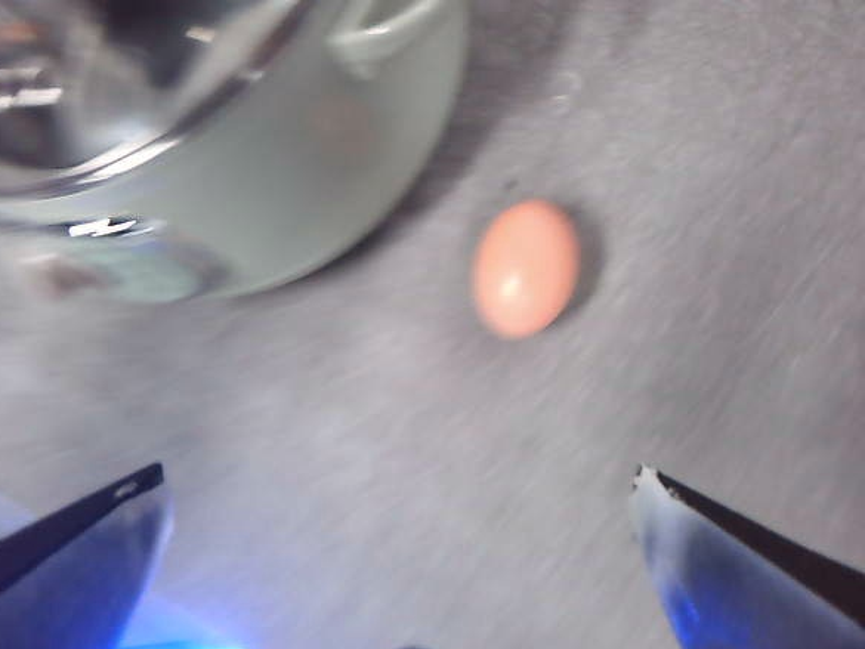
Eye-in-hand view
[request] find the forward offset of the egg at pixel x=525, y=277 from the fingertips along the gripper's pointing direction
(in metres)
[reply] 0.152 m forward.
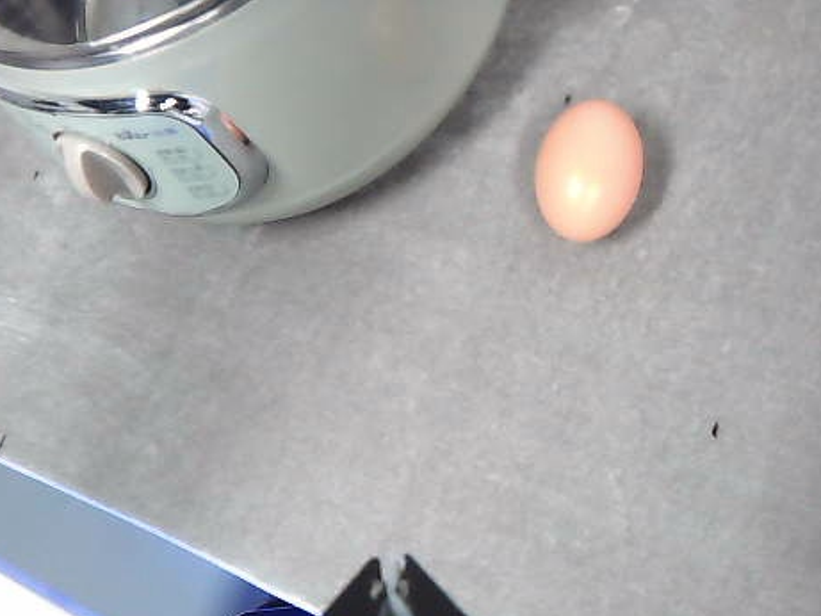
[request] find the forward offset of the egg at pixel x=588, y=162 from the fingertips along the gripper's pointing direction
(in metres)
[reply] 0.218 m forward.
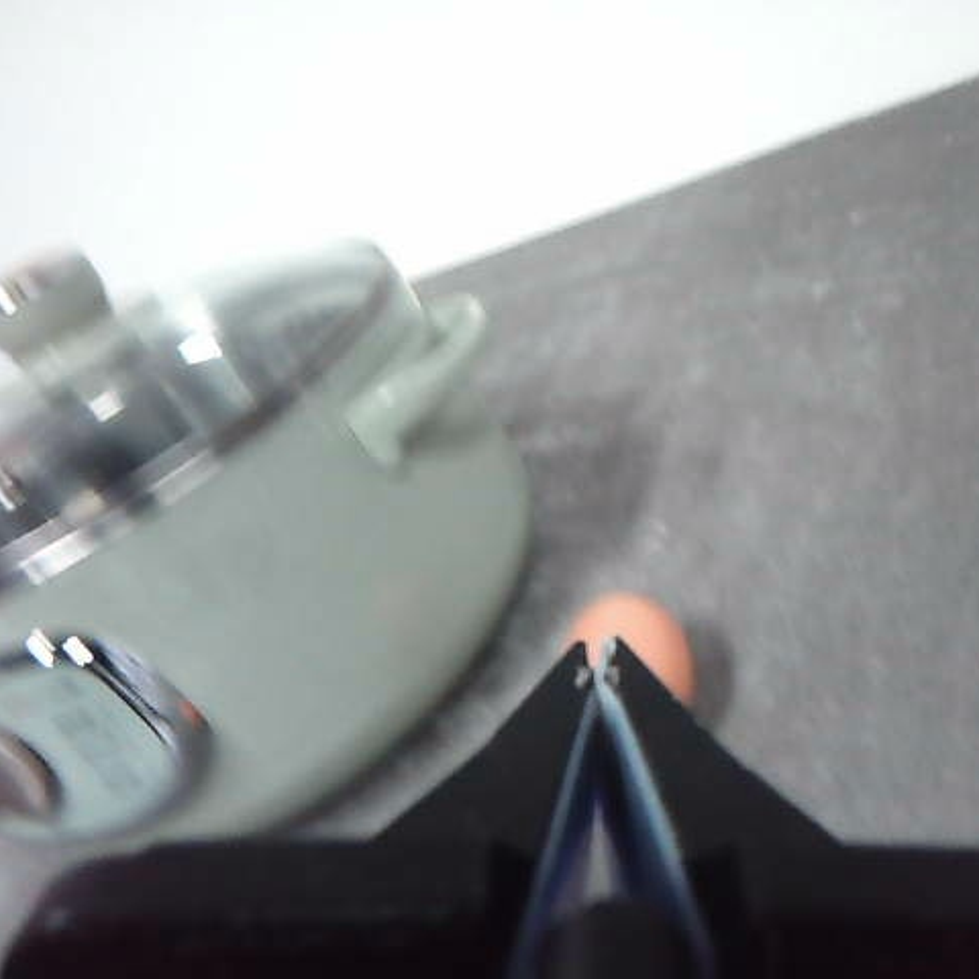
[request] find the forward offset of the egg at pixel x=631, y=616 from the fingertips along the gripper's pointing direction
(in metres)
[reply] 0.146 m forward.
